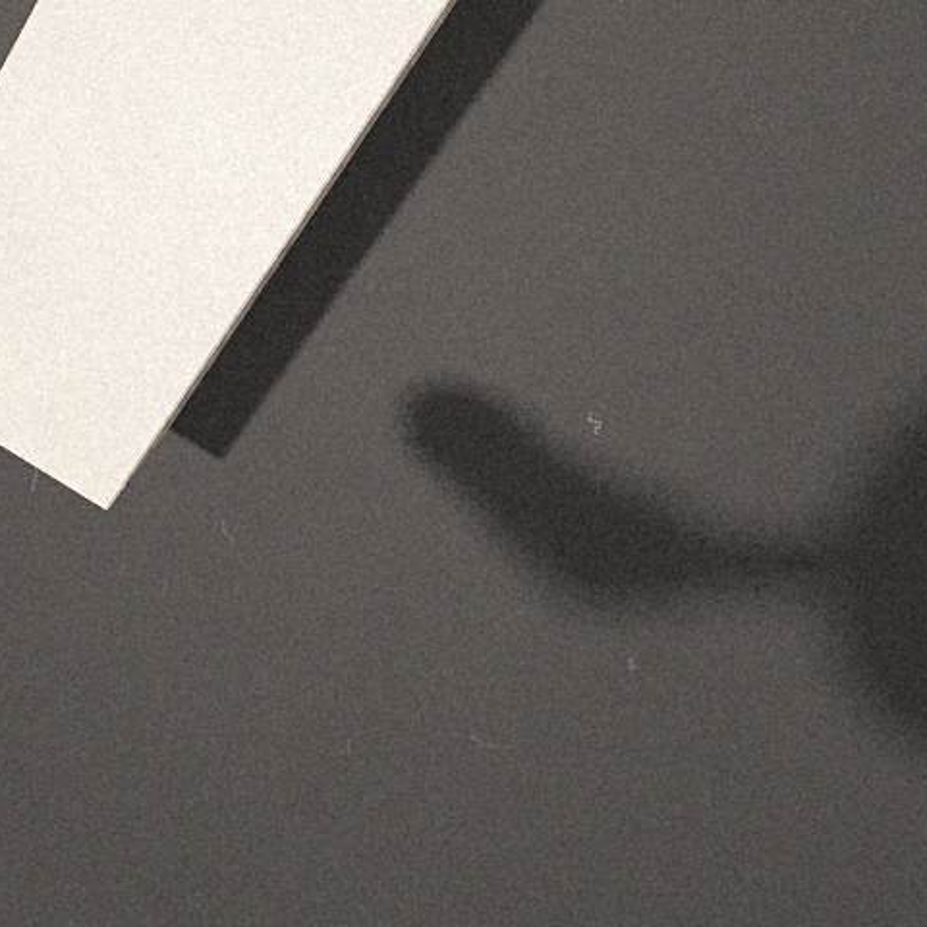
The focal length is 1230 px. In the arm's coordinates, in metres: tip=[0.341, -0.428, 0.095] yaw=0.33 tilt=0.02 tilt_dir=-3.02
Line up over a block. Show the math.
Block: pixel (128, 213)
Going straight down, the gripper lands at: (490, 296)
Gap right in the picture ≈ -0.046 m
Gap up in the picture ≈ 0.021 m
Picture right, in the arm's axes = (cos(yaw), sin(yaw)) = (cos(0.33), sin(0.33)) = (0.946, 0.324)
Picture up, in the arm's axes = (-sin(yaw), cos(yaw)) = (-0.324, 0.946)
Move = gap right × picture right + gap up × picture up = -0.046 × (0.946, 0.324) + 0.021 × (-0.324, 0.946) = (-0.050, 0.005) m
Goal = tip + move = (0.341, -0.428) + (-0.050, 0.005) = (0.291, -0.423) m
Length of the move = √((-0.050)² + 0.005²) = 0.050 m
Lined up before moving (within 0.02 m)? 0.050 ≥ 0.02, so no
